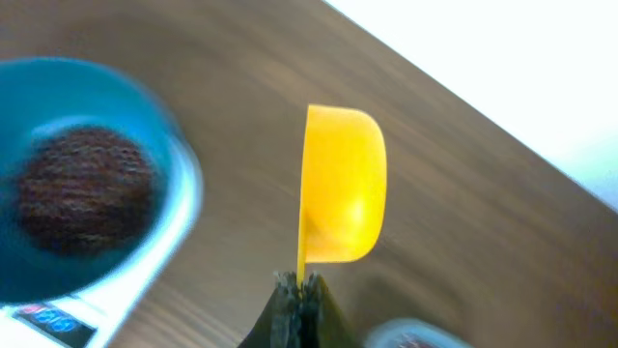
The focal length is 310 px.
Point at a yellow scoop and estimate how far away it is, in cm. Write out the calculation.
Position in the image: (344, 155)
Edges: (339, 261), (347, 110)
Span in the image = sqrt((347 - 339)^2 + (261 - 110)^2) = 151 px
True span ≈ 5.6 cm
Distance from the camera = focal length * true span / span in the image = 310 * 5.6 / 151 = 11.5 cm
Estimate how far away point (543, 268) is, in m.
0.398
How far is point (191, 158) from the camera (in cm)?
33.1
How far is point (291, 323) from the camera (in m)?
0.067
